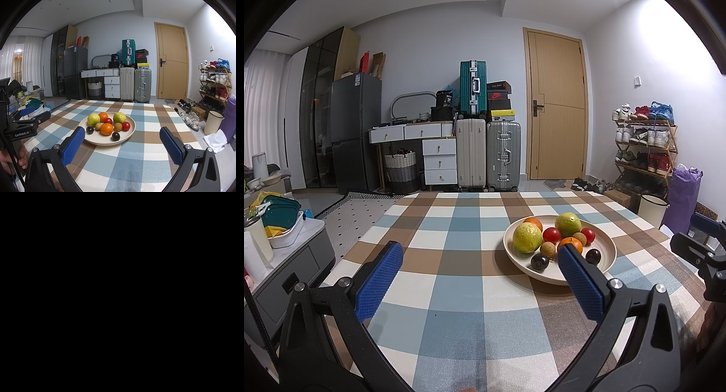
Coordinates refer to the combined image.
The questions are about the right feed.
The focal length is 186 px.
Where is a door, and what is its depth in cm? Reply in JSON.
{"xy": [557, 105], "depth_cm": 212.6}
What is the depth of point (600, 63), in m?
1.662
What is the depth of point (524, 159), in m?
2.344
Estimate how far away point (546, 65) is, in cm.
195.0
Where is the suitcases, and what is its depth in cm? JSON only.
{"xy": [473, 157], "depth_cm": 182.8}
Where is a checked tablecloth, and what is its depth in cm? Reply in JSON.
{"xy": [455, 289], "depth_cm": 21.2}
